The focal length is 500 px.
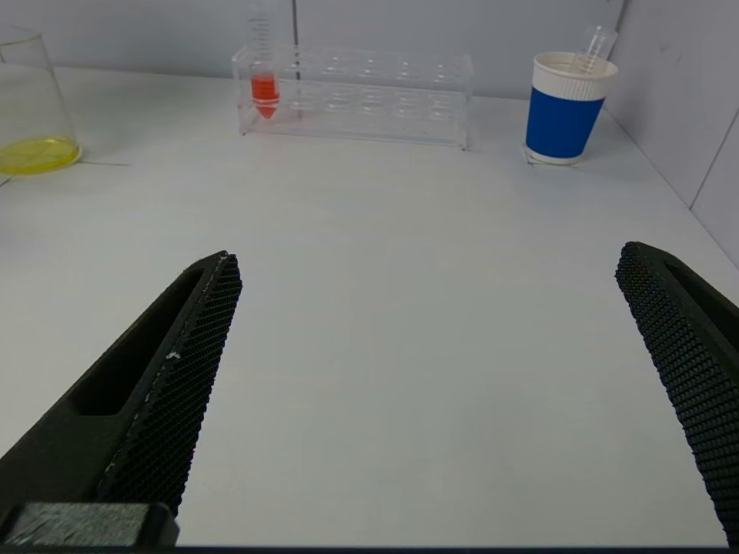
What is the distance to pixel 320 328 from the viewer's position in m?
0.305

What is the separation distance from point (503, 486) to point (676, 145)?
402 millimetres

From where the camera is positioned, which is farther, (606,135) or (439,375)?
(606,135)

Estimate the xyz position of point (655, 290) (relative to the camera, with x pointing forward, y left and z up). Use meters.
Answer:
(0.107, -0.063, -0.003)

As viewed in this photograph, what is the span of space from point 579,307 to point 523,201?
0.454ft

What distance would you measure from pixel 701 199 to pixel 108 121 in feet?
1.924

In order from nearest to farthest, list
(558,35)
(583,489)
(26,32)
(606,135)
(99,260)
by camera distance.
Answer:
(583,489) → (99,260) → (26,32) → (606,135) → (558,35)

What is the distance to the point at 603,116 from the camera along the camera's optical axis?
2.012 feet

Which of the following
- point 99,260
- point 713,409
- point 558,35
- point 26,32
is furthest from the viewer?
point 558,35

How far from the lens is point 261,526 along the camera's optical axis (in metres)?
0.209

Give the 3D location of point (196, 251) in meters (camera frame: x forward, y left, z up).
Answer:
(0.361, 0.122, 0.018)

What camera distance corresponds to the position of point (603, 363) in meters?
0.287

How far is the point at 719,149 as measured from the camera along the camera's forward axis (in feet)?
1.311

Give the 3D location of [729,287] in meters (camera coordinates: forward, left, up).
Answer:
(0.348, -0.260, -0.007)

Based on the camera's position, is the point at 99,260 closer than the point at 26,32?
Yes

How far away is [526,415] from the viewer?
256 mm

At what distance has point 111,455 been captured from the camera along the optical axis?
0.071 m

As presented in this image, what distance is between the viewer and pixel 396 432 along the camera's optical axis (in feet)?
0.811

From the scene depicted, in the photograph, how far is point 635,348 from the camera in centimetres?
29.6

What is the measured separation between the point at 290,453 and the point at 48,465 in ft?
0.581

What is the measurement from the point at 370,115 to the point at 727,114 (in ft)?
1.056

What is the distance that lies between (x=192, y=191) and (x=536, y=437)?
333 mm

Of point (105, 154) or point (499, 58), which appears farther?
point (499, 58)
